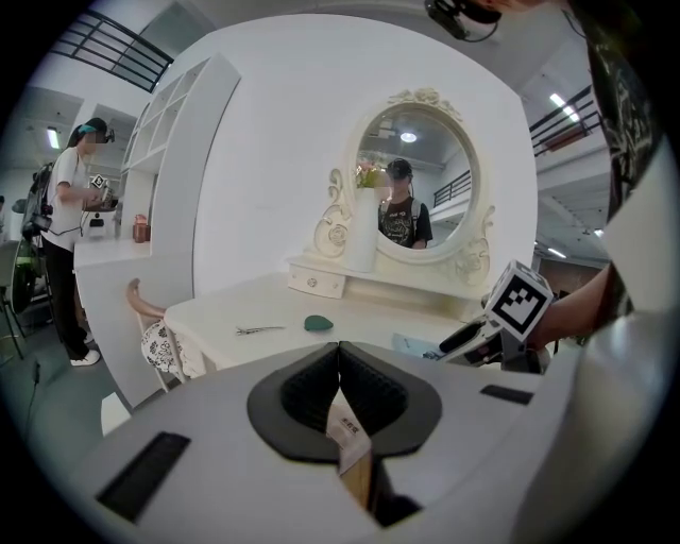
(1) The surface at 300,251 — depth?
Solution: 590 millimeters
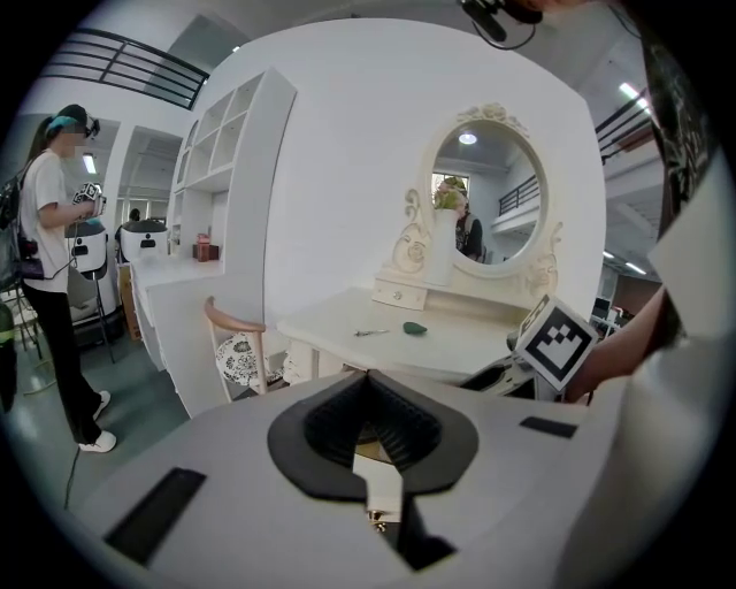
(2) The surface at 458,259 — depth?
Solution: 568 millimeters
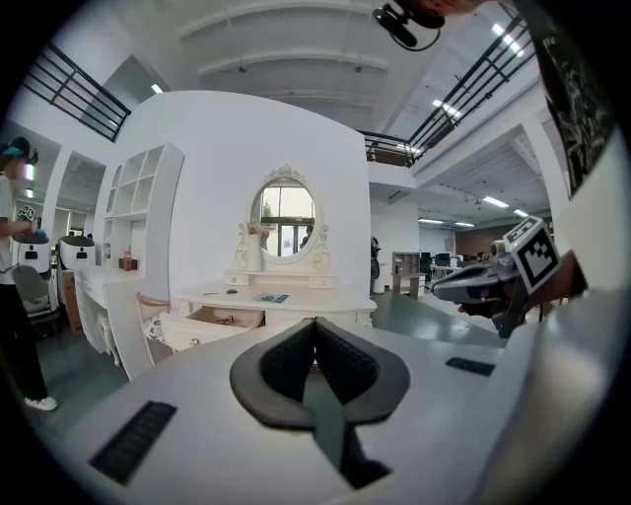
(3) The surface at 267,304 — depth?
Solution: 599 millimeters
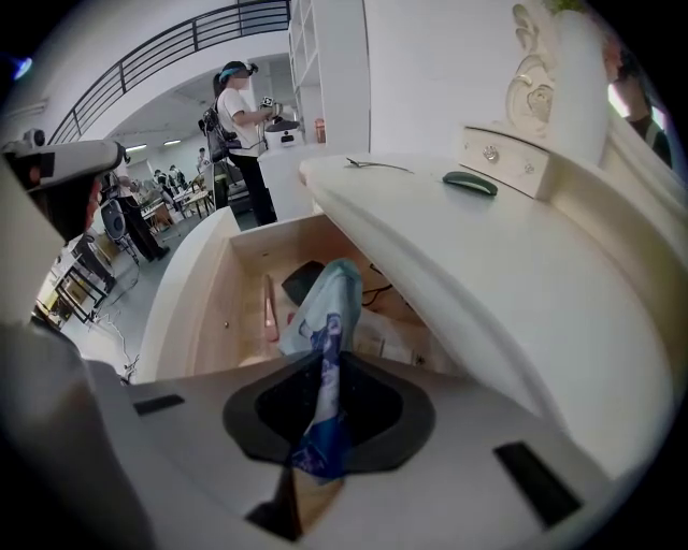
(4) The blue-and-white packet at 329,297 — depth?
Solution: 126 millimeters
